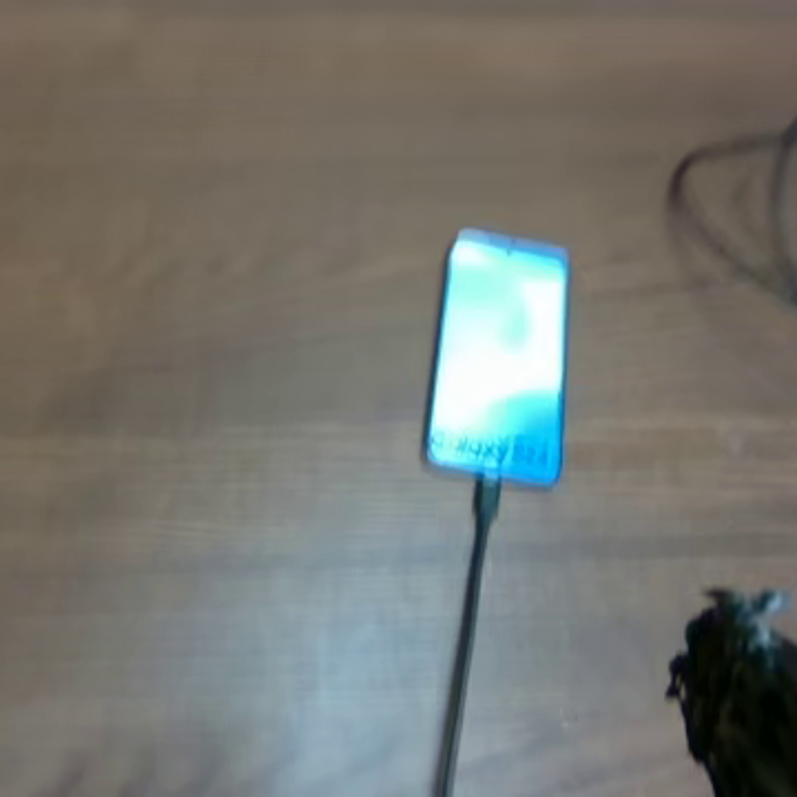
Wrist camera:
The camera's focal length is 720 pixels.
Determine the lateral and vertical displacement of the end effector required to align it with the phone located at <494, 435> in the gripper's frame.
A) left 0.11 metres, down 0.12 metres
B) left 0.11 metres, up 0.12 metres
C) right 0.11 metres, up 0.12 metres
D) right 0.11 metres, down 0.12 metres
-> D) right 0.11 metres, down 0.12 metres
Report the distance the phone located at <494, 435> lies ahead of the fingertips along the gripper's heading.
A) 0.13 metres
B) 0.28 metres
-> B) 0.28 metres
